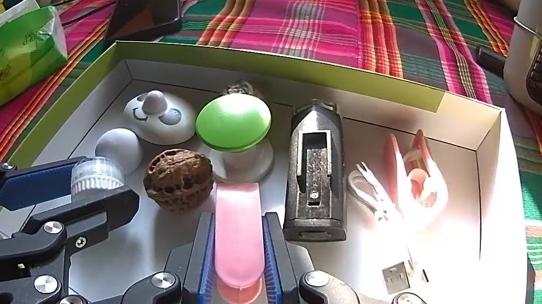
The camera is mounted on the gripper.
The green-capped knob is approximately 3 centimetres in width.
